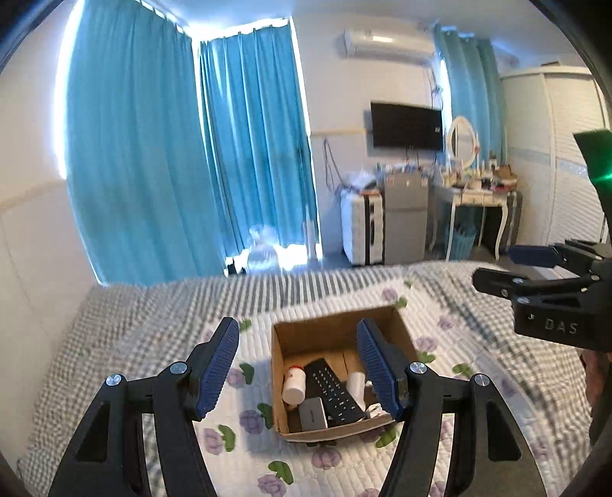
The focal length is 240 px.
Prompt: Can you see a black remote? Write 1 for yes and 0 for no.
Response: 1

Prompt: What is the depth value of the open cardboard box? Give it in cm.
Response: The range from the camera to the open cardboard box is 40 cm.

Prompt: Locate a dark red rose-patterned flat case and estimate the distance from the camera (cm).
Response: I can't spot any dark red rose-patterned flat case.

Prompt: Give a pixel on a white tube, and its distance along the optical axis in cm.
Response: (356,382), 35 cm

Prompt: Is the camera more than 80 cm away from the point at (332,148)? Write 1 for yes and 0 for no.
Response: 1

